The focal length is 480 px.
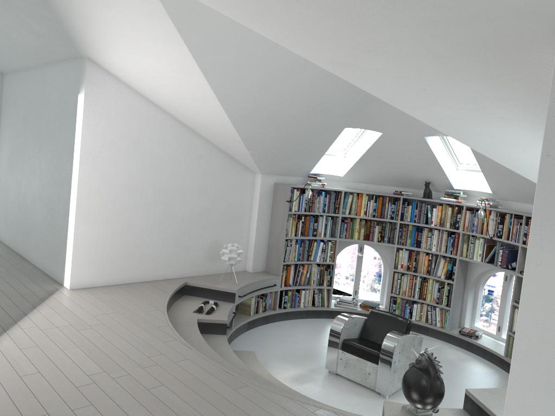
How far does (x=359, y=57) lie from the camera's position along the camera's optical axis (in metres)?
3.13

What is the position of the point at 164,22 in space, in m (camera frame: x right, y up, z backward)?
(-0.89, 1.34, -3.77)

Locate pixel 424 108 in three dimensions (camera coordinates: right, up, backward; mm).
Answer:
(1041, 604, -3411)

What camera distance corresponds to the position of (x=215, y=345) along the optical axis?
5184mm

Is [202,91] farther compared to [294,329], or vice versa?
[294,329]

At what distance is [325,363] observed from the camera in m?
5.85

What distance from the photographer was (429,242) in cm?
731

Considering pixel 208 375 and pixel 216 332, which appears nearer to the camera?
pixel 208 375

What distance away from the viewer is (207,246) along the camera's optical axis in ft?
22.0

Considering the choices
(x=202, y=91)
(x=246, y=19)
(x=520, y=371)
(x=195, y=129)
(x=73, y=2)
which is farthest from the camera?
(x=195, y=129)

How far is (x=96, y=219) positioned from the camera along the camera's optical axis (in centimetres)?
556

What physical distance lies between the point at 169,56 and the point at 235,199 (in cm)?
294

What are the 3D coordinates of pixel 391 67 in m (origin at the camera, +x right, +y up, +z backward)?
(0.73, 0.81, -3.10)

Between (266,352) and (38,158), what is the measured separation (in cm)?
390

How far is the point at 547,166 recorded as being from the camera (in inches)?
88.5

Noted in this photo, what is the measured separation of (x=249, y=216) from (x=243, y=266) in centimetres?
76

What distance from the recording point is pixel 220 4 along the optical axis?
10.5ft

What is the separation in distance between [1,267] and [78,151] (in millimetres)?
2013

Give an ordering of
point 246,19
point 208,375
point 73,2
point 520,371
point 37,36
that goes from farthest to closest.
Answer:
point 37,36, point 73,2, point 208,375, point 246,19, point 520,371

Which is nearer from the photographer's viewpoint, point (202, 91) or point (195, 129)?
point (202, 91)

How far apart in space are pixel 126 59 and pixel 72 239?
82.6 inches

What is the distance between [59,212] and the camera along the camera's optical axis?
5734 mm

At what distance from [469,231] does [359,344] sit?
8.59ft
